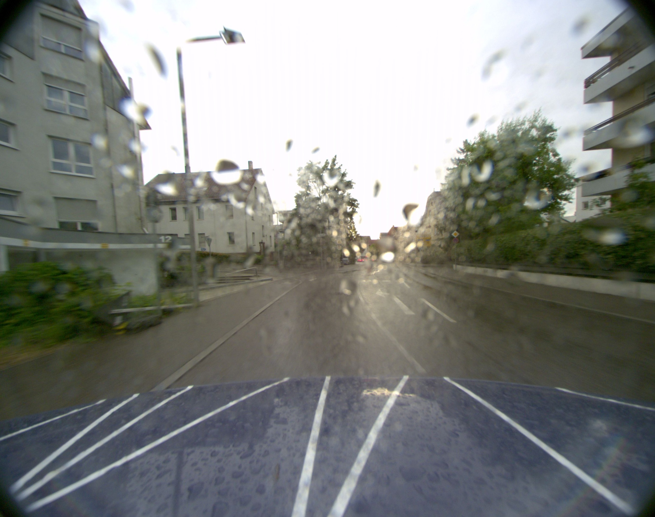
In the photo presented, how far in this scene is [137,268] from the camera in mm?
11159

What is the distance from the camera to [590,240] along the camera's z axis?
7509 mm

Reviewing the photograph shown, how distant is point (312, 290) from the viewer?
11.5 m

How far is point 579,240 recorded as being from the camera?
798 centimetres

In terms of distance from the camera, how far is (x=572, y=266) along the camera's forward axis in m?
8.24

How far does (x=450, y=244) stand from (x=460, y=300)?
25.3 metres

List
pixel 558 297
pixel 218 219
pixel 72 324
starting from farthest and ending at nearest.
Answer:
pixel 218 219, pixel 558 297, pixel 72 324

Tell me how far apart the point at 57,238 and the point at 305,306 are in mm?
8854

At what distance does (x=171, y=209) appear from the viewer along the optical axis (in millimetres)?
28694

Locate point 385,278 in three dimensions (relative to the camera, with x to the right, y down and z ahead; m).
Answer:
(4.39, 1.35, 17.89)

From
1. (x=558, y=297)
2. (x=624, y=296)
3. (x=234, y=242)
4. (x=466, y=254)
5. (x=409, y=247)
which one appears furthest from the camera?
(x=409, y=247)

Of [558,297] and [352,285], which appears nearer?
[558,297]

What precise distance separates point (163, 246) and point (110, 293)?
6.80 m

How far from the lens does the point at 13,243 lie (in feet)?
19.8

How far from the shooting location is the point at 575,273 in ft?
27.2

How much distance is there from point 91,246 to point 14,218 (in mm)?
3383

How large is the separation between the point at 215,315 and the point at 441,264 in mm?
33650

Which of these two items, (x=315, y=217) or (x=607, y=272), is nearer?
(x=607, y=272)

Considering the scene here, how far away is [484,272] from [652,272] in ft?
27.8

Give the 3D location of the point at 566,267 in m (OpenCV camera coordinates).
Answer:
(8.79, 0.25, 8.49)

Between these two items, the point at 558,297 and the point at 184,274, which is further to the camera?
the point at 184,274

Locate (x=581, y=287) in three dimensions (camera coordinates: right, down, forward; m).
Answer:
(8.74, 0.91, 7.95)

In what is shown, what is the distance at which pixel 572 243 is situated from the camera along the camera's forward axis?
26.7 feet
